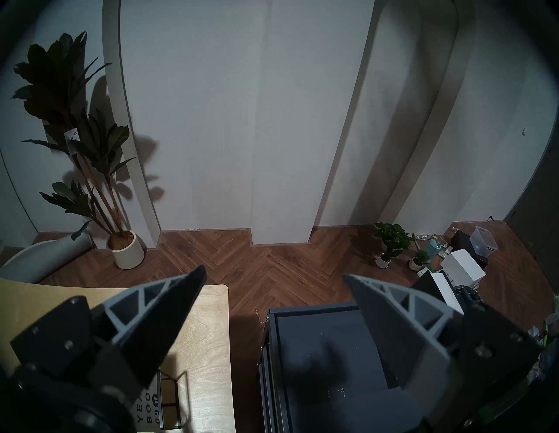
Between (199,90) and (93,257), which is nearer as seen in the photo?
(199,90)

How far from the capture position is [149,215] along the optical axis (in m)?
1.548

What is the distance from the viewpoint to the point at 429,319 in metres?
0.069

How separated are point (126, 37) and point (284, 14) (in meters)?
0.838

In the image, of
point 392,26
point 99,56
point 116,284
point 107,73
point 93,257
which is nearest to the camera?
point 99,56

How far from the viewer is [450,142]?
4.598ft

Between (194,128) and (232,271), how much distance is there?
1.024m

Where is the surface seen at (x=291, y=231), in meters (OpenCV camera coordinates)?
(0.122, 0.111, 1.766)

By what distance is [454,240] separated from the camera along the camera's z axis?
203.5 cm

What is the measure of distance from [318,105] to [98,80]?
1158mm

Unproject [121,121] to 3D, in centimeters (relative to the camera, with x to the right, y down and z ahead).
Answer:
(-88.4, -55.1, 107.6)

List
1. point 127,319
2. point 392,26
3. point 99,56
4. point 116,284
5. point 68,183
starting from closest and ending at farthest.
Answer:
point 127,319 < point 99,56 < point 392,26 < point 68,183 < point 116,284

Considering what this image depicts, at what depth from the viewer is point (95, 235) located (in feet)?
4.794

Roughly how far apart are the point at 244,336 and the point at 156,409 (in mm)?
1000

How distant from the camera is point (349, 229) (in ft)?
6.805

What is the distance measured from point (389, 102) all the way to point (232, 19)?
43.90 inches

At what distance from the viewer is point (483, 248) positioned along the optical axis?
1.763 meters

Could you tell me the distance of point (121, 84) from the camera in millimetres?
1001

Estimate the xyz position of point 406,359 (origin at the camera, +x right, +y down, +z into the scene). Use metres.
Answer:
(0.045, 0.049, 0.065)

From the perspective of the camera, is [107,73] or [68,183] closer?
[107,73]

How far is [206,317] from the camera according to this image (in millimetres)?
593

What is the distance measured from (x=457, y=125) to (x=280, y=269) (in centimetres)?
169.8

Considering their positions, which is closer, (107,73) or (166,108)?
(107,73)
